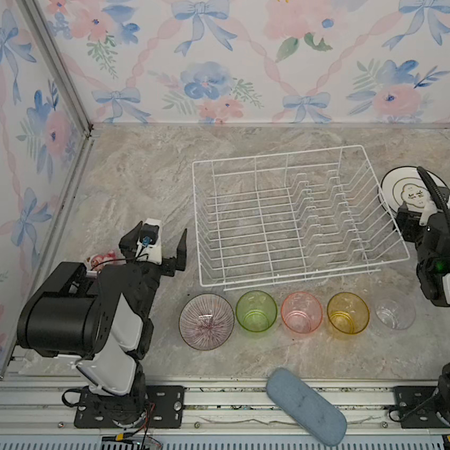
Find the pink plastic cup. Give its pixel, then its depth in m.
(302, 312), 0.863 m
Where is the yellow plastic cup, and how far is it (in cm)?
(348, 313), 85.8 cm
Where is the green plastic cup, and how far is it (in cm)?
(257, 310), 86.3 cm
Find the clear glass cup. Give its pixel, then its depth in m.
(391, 314), 0.866 m
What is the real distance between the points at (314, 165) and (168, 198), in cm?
41.8
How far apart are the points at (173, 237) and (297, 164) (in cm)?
40.6
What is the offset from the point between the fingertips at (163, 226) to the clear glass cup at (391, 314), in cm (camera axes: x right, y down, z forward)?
50.2, 18.9, -2.0
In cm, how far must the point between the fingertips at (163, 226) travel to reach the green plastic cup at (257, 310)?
27.7
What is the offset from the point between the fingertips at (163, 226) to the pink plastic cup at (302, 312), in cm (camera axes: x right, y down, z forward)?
30.7, 18.5, -2.3
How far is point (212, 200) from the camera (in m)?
1.056
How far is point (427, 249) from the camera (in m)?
0.757
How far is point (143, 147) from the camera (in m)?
1.177
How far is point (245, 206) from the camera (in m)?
1.046
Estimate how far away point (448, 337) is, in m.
0.840
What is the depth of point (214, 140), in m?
1.196
